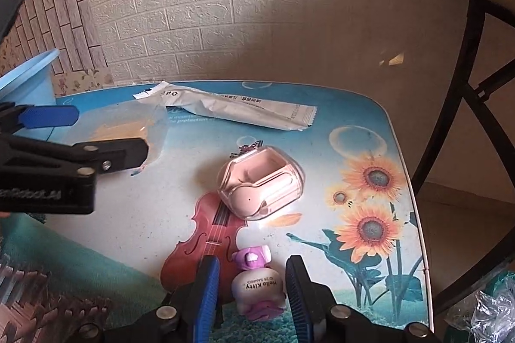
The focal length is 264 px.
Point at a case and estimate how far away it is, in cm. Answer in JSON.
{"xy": [259, 184], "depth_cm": 13.7}
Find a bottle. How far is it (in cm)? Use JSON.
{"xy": [257, 288], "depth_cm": 10.6}
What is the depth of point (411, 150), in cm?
70.1
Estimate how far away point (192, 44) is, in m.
0.65
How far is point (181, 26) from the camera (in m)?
0.61
